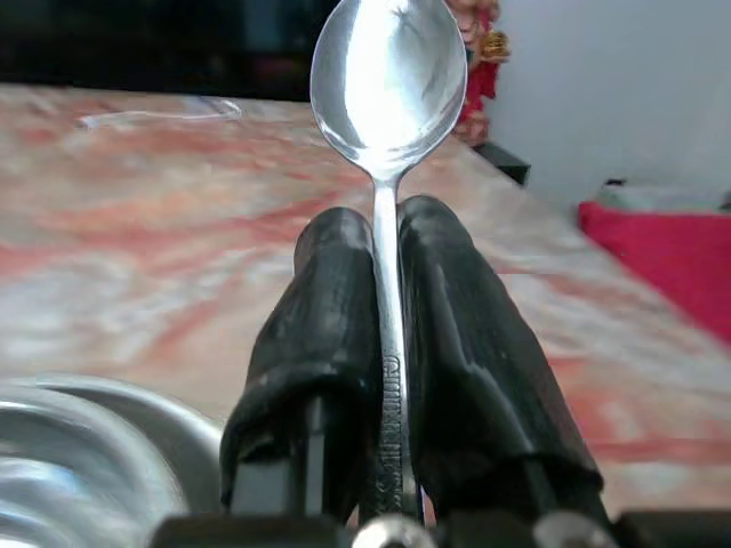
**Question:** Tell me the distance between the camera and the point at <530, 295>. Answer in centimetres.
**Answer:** About 33.4 centimeters

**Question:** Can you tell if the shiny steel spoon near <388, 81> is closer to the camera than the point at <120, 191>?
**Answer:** Yes

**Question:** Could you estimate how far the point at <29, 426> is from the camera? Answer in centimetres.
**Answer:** About 14.3 centimeters

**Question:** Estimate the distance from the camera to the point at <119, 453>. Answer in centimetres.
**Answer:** About 13.6 centimeters

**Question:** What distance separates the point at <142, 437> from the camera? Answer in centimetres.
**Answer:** About 14.2 centimeters

